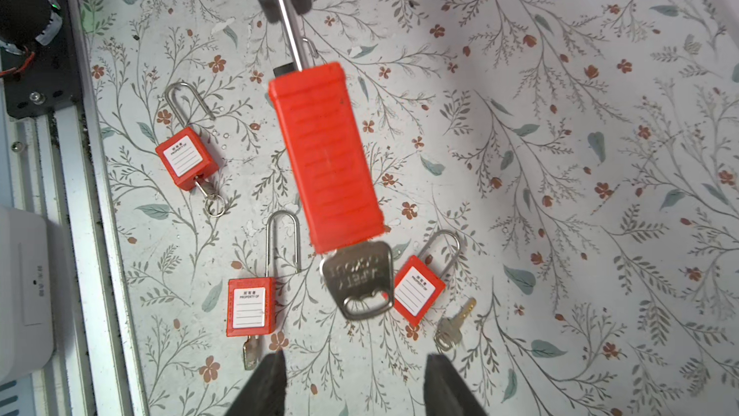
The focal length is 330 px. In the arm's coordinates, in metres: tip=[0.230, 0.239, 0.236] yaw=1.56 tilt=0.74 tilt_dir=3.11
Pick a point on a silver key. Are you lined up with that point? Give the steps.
Silver key: at (359, 287)
Where the gripper would land if lowered straight down: (348, 310)
Offset right in the picture ≈ 0.002 m
Offset up in the picture ≈ 0.022 m
Picture right, in the arm's axes = (cos(yaw), sin(yaw)) = (cos(1.56), sin(1.56)) = (0.011, 1.000)
Picture up, in the arm's axes = (-sin(yaw), cos(yaw)) = (-1.000, 0.011)
Move = offset right * picture right + offset up * picture up = 0.002 * (0.011, 1.000) + 0.022 * (-1.000, 0.011) = (-0.022, 0.002) m
Target = tip + move = (0.230, 0.239) + (-0.022, 0.002) = (0.208, 0.241) m
Length of the move = sqrt((-0.022)^2 + 0.002^2) = 0.022 m
Lined up (within 0.02 m)? 0.022 >= 0.02, so no
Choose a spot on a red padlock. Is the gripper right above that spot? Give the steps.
Red padlock: at (326, 163)
Where the gripper would land if lowered straight down: (348, 310)
Offset right in the picture ≈ -0.008 m
Offset up in the picture ≈ 0.051 m
Picture right, in the arm's axes = (cos(yaw), sin(yaw)) = (cos(1.56), sin(1.56)) = (0.011, 1.000)
Picture up, in the arm's axes = (-sin(yaw), cos(yaw)) = (-1.000, 0.011)
Move = offset right * picture right + offset up * picture up = -0.008 * (0.011, 1.000) + 0.051 * (-1.000, 0.011) = (-0.051, -0.007) m
Target = tip + move = (0.230, 0.239) + (-0.051, -0.007) = (0.179, 0.232) m
Length of the move = sqrt((-0.051)^2 + (-0.007)^2) = 0.051 m
Lined up (within 0.02 m)? 0.051 >= 0.02, so no
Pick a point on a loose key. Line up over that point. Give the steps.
Loose key: at (452, 327)
Where the gripper would land if lowered straight down: (348, 310)
Offset right in the picture ≈ 0.095 m
Offset up in the picture ≈ -0.014 m
Picture right, in the arm's axes = (cos(yaw), sin(yaw)) = (cos(1.56), sin(1.56)) = (0.011, 1.000)
Picture up, in the arm's axes = (-sin(yaw), cos(yaw)) = (-1.000, 0.011)
Move = offset right * picture right + offset up * picture up = 0.095 * (0.011, 1.000) + (-0.014) * (-1.000, 0.011) = (0.015, 0.095) m
Target = tip + move = (0.230, 0.239) + (0.015, 0.095) = (0.245, 0.334) m
Length of the move = sqrt(0.015^2 + 0.095^2) = 0.096 m
Lined up already (within 0.02 m)? 0.096 >= 0.02, so no
